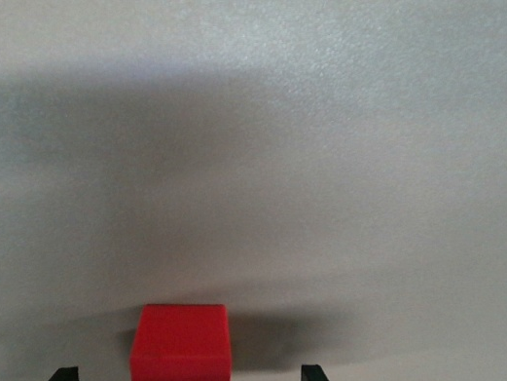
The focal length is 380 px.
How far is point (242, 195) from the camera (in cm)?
13.9
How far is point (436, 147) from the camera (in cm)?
13.4
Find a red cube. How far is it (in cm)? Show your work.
Pixel: (181, 364)
Endpoints: (130, 369), (231, 369)
Span in the image = 231 - 130 = 101 px
Actual span ≈ 3.5 cm
Depth = focal length · actual span / span in the image = 380 · 3.5 / 101 = 13.2 cm
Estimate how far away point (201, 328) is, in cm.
14.2
